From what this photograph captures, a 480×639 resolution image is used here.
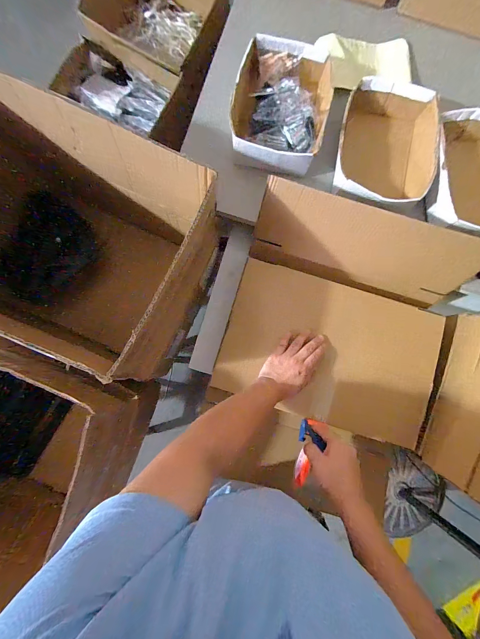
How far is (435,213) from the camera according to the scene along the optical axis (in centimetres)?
55.6

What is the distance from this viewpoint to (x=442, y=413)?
56.2 cm

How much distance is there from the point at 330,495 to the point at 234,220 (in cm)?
55.8

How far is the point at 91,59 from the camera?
2.576 feet

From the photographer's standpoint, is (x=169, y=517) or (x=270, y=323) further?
(x=270, y=323)

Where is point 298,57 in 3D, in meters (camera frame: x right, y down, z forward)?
(0.123, -0.552, 0.566)

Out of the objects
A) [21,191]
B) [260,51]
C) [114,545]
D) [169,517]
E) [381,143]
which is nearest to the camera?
[114,545]

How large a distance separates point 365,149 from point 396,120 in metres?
0.077

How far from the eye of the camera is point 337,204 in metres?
0.506

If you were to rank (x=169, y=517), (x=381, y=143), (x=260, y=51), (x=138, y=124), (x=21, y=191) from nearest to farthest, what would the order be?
(x=169, y=517) → (x=21, y=191) → (x=260, y=51) → (x=381, y=143) → (x=138, y=124)

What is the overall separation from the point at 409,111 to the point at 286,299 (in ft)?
1.605

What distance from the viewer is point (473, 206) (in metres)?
0.624

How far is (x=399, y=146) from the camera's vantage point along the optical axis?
60.9 cm

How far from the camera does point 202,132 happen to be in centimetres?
58.5

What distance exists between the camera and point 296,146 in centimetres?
56.9

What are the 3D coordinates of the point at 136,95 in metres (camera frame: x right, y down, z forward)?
(-0.296, -0.645, 0.773)

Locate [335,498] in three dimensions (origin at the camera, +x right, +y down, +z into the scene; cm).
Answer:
(14.0, 26.2, 39.4)

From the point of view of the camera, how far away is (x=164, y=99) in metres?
0.772

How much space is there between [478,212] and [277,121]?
502mm

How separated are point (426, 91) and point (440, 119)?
0.065m

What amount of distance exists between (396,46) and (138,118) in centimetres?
66.8

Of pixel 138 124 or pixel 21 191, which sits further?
pixel 138 124

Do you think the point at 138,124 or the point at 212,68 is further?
the point at 138,124
